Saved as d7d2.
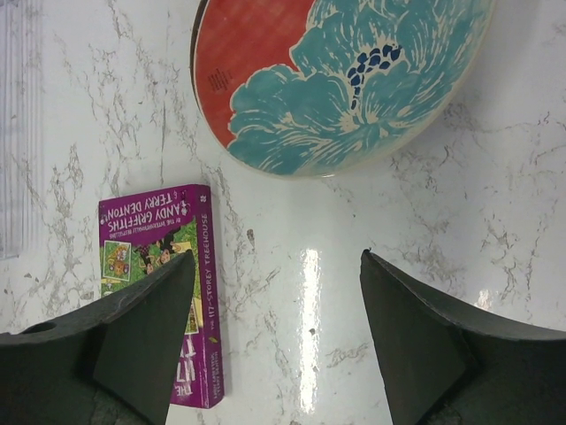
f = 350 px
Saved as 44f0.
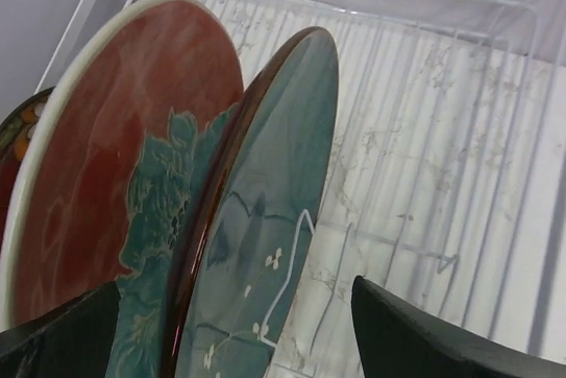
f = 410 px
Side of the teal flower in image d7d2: right.
